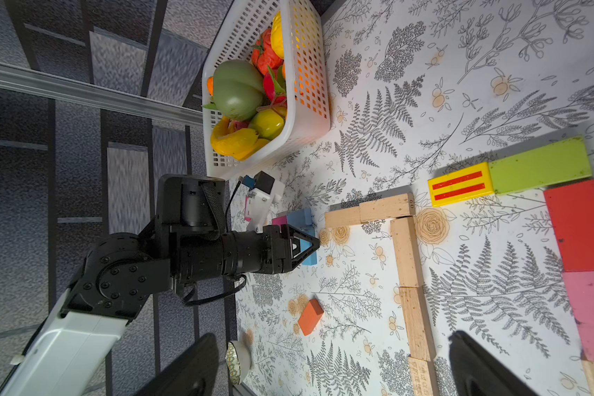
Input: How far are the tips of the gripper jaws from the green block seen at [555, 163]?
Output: 0.214 meters
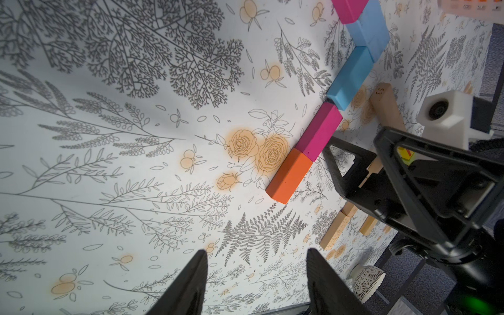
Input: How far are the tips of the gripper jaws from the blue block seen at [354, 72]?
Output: 0.199 meters
